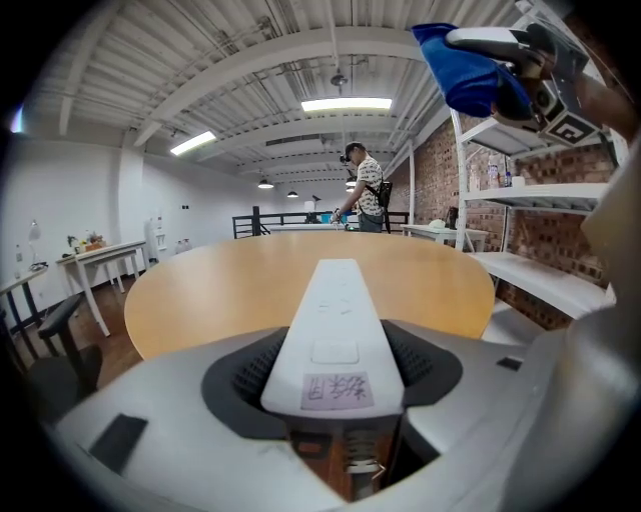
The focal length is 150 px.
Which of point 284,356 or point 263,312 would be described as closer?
point 284,356

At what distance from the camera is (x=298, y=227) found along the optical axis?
4.973 feet

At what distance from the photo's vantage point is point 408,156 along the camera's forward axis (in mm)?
2879

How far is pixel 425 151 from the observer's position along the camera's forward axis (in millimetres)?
2214

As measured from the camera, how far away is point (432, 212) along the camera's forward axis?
233.9 centimetres

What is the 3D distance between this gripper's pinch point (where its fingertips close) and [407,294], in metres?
0.12

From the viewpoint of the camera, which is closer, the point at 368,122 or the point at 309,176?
the point at 368,122

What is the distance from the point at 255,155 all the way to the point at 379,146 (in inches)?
129.67

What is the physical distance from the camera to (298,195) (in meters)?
4.72

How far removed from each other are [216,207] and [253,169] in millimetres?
1578

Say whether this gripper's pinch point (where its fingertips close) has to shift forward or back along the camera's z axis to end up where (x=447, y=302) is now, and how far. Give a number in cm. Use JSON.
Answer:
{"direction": "forward", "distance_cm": 4.7}

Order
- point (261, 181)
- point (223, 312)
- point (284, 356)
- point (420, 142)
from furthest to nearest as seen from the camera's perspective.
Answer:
1. point (261, 181)
2. point (420, 142)
3. point (223, 312)
4. point (284, 356)

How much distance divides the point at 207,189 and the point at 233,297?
4727 millimetres

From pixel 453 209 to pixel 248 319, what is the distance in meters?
1.67

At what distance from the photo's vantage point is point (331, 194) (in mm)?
4566

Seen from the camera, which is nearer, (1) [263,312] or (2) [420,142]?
(1) [263,312]

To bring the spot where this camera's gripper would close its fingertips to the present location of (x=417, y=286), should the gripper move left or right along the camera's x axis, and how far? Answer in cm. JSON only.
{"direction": "right", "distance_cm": 12.6}

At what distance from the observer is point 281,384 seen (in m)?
0.05

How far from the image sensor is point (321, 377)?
0.05 meters

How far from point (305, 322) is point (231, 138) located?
13.953 feet

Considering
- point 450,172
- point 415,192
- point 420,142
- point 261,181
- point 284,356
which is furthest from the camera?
point 261,181

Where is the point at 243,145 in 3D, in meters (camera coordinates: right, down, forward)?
(-1.879, -2.404, 2.675)

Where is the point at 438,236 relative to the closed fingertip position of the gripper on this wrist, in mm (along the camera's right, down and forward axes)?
(915, -198, 1005)

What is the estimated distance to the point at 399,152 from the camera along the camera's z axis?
2.97m

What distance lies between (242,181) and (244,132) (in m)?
1.98

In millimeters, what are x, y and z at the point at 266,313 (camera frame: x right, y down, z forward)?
(-68, 66, 154)

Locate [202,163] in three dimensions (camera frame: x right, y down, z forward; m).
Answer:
(-3.296, -2.369, 2.936)
